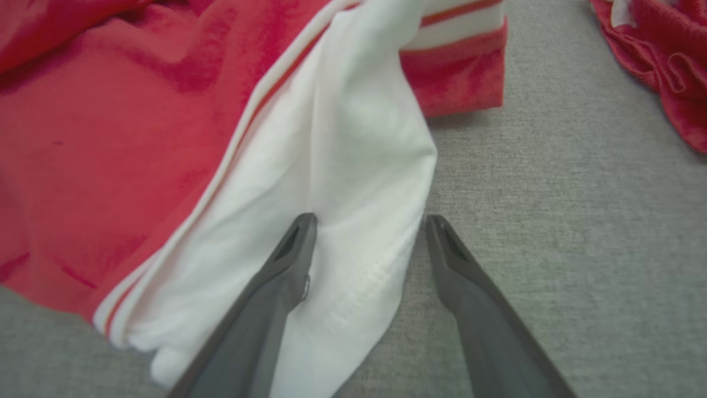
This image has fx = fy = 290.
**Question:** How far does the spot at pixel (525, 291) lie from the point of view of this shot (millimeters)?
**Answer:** 89

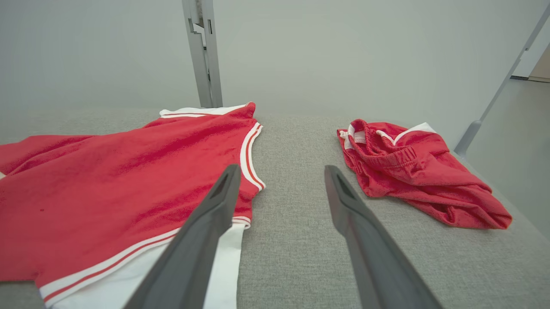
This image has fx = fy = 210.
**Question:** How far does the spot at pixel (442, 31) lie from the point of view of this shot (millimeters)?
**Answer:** 589

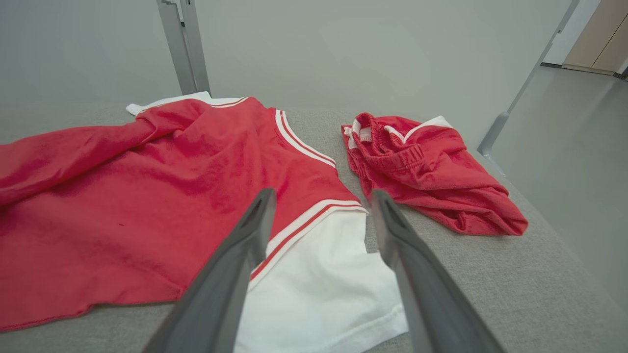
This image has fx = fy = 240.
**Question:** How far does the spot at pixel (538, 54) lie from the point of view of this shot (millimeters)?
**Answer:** 670

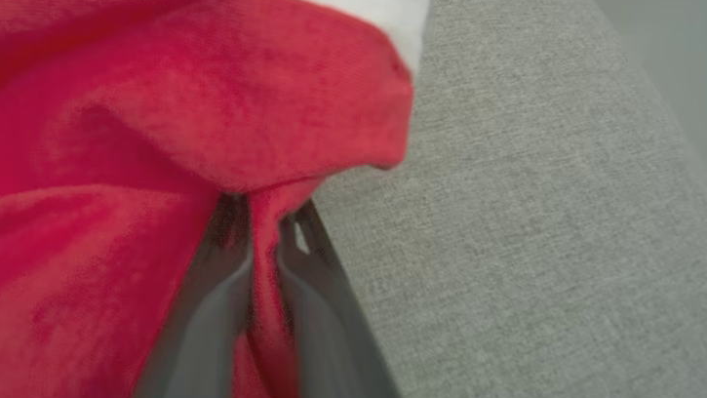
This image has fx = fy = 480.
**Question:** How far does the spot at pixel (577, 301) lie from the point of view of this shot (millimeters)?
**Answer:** 163

